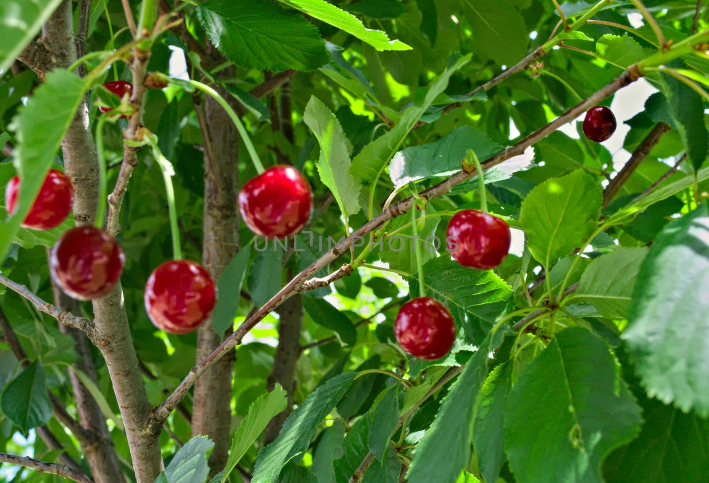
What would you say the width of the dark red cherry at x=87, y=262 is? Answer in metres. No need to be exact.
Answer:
around 0.02 m
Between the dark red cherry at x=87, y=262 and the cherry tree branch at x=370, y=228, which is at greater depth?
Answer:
the cherry tree branch
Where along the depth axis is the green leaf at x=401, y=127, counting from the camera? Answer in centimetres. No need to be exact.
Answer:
around 29 cm
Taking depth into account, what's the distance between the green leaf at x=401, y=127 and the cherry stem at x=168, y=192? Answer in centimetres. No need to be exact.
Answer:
around 8 cm
